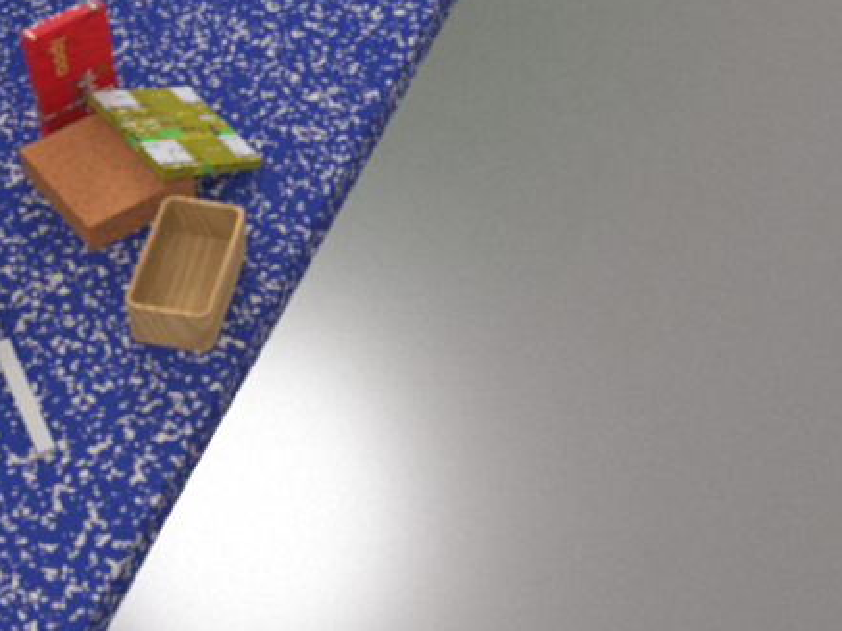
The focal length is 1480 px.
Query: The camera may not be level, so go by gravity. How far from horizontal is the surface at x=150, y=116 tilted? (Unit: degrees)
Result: 25
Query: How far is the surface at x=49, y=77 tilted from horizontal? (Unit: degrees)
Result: 90
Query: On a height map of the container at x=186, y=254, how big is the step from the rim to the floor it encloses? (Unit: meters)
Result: 0.027
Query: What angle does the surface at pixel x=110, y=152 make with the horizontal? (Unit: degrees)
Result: 0
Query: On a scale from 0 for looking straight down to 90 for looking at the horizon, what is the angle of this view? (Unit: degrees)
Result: 40
